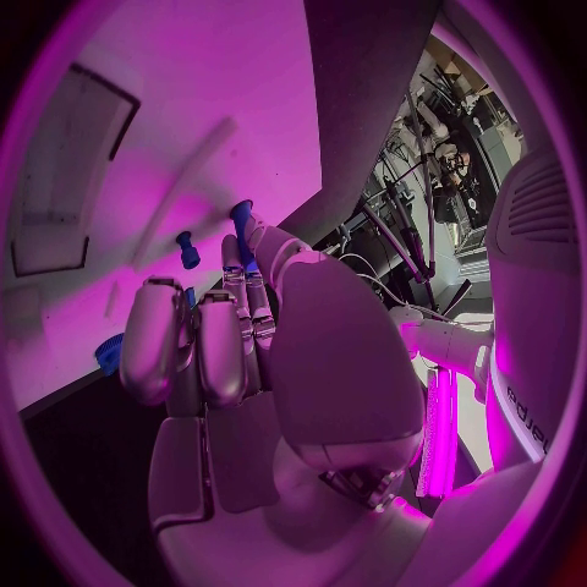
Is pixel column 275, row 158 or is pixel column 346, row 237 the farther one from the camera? pixel column 346, row 237
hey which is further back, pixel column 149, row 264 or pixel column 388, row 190 pixel column 388, row 190
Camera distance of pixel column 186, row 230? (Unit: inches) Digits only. 4.0
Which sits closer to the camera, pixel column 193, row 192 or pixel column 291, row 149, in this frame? pixel column 193, row 192
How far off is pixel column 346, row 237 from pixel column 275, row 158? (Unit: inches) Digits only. 48.4
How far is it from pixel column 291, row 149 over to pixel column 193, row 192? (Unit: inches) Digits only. 2.9
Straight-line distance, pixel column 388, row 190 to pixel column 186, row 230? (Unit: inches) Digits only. 27.8
